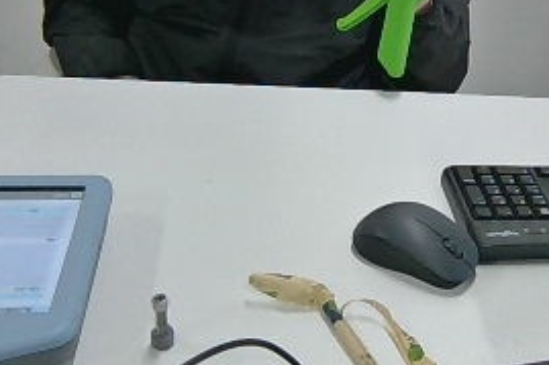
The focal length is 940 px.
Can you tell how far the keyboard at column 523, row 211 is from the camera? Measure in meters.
0.832 meters
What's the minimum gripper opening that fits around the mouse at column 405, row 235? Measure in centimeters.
6.1 centimeters
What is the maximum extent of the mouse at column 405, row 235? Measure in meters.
0.103 meters
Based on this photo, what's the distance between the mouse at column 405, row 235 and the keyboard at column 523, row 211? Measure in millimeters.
126 millimeters
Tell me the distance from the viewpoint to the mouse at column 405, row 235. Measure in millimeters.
761 millimeters
